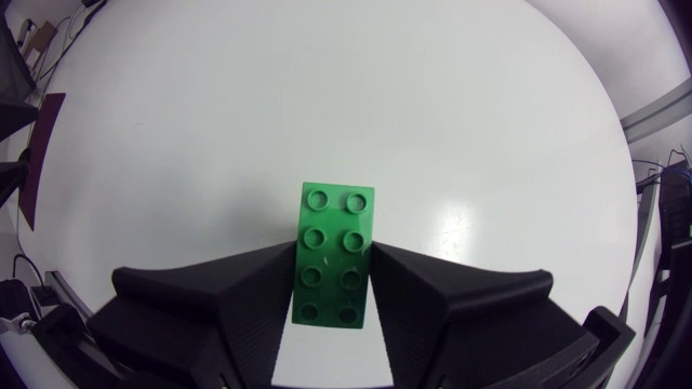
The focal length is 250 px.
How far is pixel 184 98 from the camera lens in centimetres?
25.8

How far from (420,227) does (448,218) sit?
3.3cm

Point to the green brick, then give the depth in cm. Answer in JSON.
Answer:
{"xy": [336, 233], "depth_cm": 9.9}

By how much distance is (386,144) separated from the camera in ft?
0.815

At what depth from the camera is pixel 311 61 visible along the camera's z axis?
0.268m

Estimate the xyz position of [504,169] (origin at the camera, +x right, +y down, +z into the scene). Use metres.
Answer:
(0.201, -0.015, 0.246)

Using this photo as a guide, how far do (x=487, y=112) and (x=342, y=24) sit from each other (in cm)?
22.1

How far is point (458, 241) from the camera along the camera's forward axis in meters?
0.231

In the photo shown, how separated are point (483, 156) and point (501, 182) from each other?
1.49 inches

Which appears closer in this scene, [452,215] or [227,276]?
[227,276]

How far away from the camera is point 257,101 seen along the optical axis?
0.257 m

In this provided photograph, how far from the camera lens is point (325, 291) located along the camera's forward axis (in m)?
0.095

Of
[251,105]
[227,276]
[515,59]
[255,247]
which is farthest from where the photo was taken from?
[515,59]

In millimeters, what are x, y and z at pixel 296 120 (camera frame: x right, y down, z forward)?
(-42, -65, 252)

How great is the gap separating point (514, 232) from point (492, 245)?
0.123ft

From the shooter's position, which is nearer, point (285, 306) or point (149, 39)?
point (285, 306)

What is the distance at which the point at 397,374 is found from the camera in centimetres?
6.1

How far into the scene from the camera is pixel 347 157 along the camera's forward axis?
24.5 centimetres
